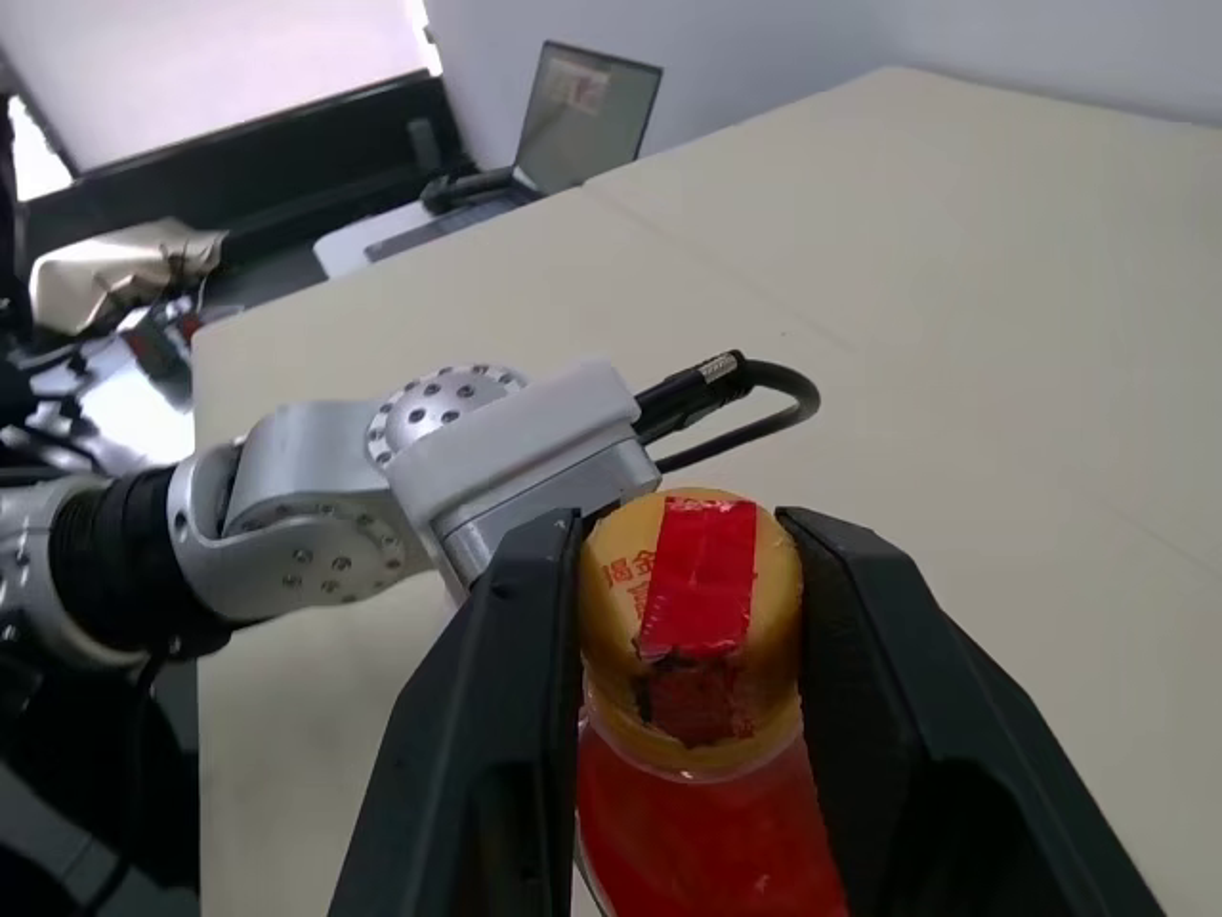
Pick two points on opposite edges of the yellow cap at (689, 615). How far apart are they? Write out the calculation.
Physical span: about 3.5 cm
Opposite edges: (687, 770), (692, 487)
Span in the image = sqrt((692 - 687)^2 + (770 - 487)^2) = 283 px
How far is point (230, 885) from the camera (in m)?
0.282
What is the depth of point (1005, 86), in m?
0.703
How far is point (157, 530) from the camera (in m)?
0.220
